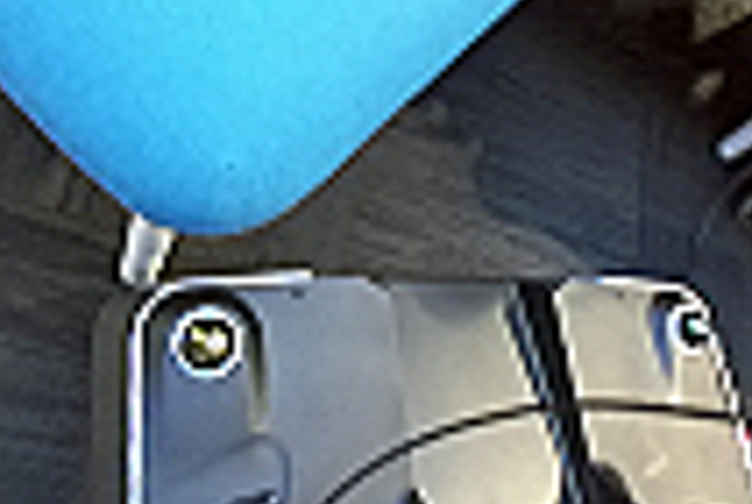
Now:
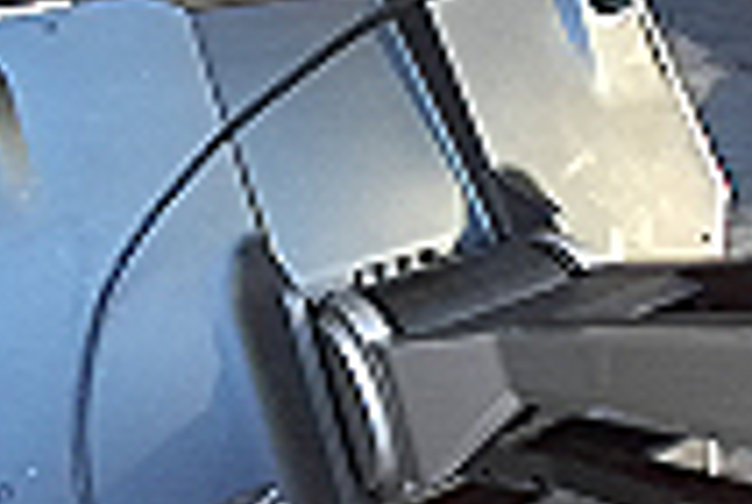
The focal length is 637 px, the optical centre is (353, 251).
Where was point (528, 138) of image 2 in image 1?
[622, 440]
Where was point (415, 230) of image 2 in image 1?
[523, 501]
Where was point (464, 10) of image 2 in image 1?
[585, 325]
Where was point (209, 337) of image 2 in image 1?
out of view
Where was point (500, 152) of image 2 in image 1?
[599, 450]
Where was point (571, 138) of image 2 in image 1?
[652, 446]
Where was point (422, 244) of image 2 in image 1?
out of view
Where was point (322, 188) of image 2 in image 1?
[461, 452]
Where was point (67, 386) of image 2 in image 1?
out of view
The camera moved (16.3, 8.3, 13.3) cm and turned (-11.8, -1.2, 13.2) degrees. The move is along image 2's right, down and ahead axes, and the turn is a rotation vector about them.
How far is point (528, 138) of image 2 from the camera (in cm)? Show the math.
In image 1: (622, 440)
Lens distortion: small
Without the rotation = (622, 440) rotated by (11.8, 1.2, -13.2) degrees = (650, 240)
Disparity in x = 650 - 528 = 122 px
Pixels from centre = 650 - 353 = 297 px
Depth = (focal length * move right - pixels from centre * move ahead) / disparity = (637 * 16.3 - 297 * 13.3) / 122 = (10383.1 - 3950.1) / 122 = 6433 / 122 = 52.7 cm
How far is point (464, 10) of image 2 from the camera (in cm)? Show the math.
In image 1: (585, 325)
Lens distortion: small
Without the rotation = (585, 325) rotated by (11.8, 1.2, -13.2) degrees = (597, 137)
Disparity in x = 597 - 464 = 133 px
Pixels from centre = 597 - 353 = 244 px
Depth = (focal length * move right - pixels from centre * move ahead) / disparity = (637 * 16.3 - 244 * 13.3) / 133 = (10383.1 - 3245.2) / 133 = 7137.9 / 133 = 53.7 cm
